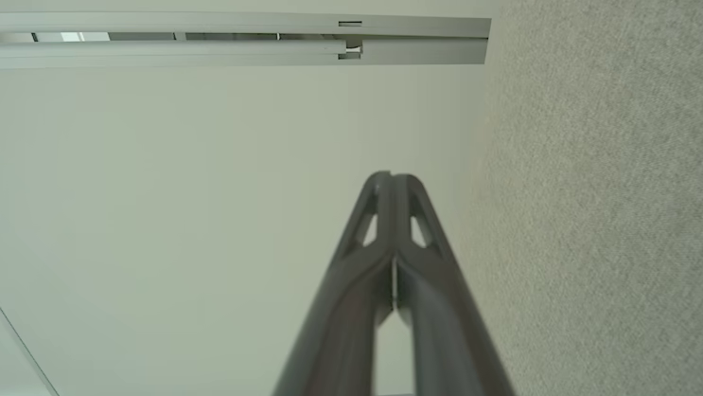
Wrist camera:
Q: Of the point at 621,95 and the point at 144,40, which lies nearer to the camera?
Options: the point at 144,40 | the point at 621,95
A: the point at 621,95
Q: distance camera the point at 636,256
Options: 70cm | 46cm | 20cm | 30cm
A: 20cm
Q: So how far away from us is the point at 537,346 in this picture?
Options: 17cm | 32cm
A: 32cm
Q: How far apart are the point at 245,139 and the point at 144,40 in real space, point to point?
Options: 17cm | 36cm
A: 17cm
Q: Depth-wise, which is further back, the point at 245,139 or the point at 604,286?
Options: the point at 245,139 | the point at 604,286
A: the point at 245,139
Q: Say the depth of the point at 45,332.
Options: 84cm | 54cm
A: 84cm
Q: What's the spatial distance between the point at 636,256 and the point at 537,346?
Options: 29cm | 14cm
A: 14cm
